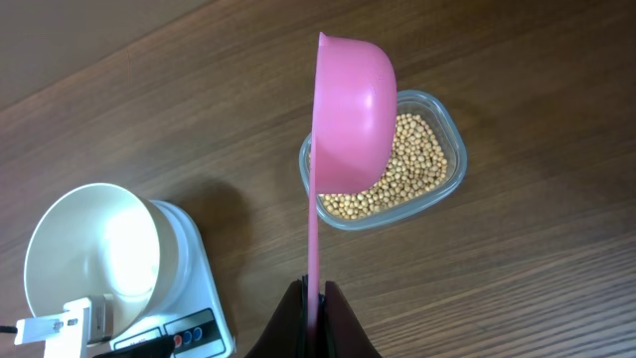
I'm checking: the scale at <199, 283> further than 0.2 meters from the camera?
Yes.
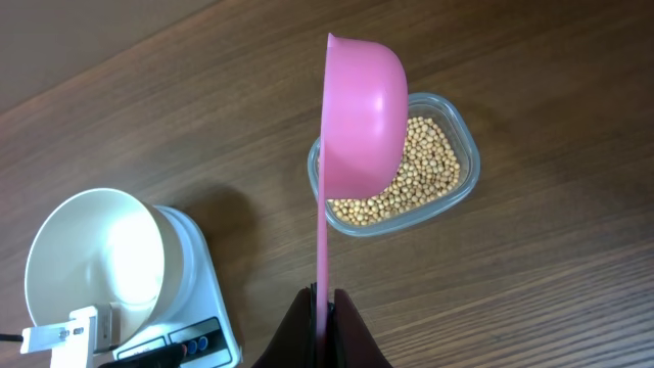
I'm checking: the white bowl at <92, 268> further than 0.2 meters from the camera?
Yes.
